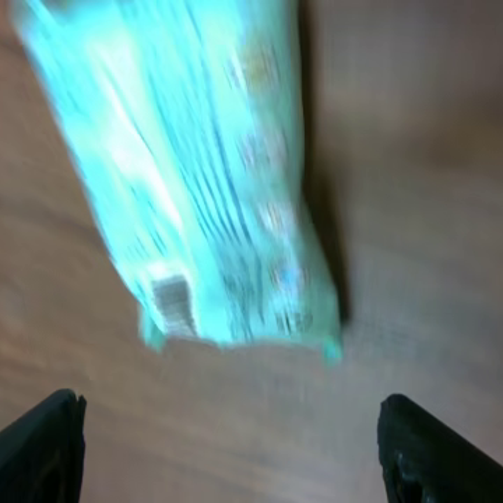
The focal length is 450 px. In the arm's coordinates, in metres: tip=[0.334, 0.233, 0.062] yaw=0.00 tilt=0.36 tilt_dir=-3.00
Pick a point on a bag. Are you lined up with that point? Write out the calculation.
Bag: pixel (169, 71)
Spot straight below the gripper: (298, 297)
Offset right in the image ≈ -0.034 m
Offset up in the image ≈ 0.062 m
Image right, in the arm's axes = (cos(yaw), sin(yaw)) = (cos(0.00), sin(0.00)) = (1.000, 0.000)
Image up, in the arm's axes = (-sin(yaw), cos(yaw)) = (0.000, 1.000)
Move = offset right * image right + offset up * image up = -0.034 * (1.000, 0.000) + 0.062 * (0.000, 1.000) = (-0.034, 0.062) m
Goal = tip + move = (0.334, 0.233) + (-0.034, 0.062) = (0.300, 0.295) m
Distance to move = sqrt((-0.034)^2 + 0.062^2) = 0.071 m
Lined up (within 0.02 m)? 0.071 >= 0.02, so no
